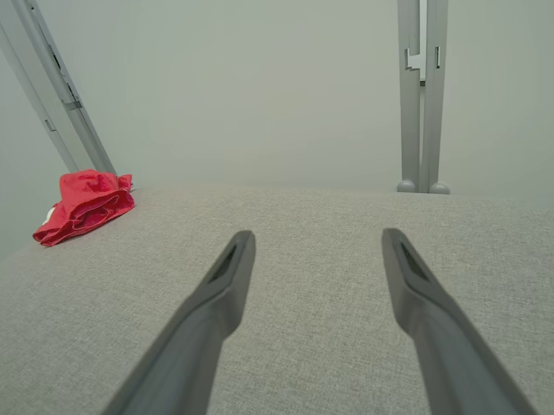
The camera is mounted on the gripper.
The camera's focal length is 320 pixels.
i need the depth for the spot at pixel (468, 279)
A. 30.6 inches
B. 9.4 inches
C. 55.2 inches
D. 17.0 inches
B.

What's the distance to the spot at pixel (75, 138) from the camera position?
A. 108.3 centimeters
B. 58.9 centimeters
A.

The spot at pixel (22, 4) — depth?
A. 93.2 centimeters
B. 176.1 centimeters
A.

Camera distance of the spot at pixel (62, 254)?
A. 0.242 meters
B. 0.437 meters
B.

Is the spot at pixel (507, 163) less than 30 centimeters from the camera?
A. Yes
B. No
B.

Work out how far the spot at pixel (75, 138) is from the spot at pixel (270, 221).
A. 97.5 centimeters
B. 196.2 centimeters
A.

